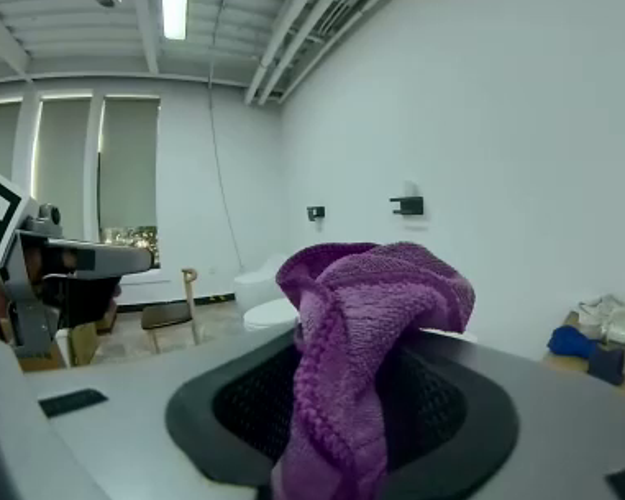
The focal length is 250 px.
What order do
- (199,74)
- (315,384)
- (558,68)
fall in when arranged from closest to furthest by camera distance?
(315,384) → (558,68) → (199,74)

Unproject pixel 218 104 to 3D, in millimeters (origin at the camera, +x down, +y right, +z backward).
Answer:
(-1814, -1248, -2778)

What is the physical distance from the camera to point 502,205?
0.81 m

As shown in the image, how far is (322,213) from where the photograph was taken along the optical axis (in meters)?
2.24

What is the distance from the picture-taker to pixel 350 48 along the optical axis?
5.018 ft

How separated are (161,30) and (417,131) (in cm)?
271.4

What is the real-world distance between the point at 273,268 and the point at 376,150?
5.408ft

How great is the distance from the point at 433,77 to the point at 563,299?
1156 mm

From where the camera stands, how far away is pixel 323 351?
0.09 m

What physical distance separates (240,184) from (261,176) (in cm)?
29.1

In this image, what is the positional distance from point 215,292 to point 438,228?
2735 millimetres

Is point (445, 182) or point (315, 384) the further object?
point (445, 182)

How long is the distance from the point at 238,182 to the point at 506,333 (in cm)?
300.8

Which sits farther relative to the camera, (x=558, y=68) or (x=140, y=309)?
(x=140, y=309)

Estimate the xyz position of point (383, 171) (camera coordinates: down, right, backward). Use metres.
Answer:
(-0.483, 0.434, -1.436)

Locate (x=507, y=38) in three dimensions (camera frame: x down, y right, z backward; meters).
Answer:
(-0.826, 0.772, -0.585)

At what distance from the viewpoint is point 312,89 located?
2164 mm

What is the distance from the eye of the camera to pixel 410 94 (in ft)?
3.68

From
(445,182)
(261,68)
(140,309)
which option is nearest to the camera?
(445,182)

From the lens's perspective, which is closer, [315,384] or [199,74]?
[315,384]

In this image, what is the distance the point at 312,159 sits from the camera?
7.635 ft

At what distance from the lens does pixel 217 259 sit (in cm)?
303.0

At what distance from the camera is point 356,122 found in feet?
5.26
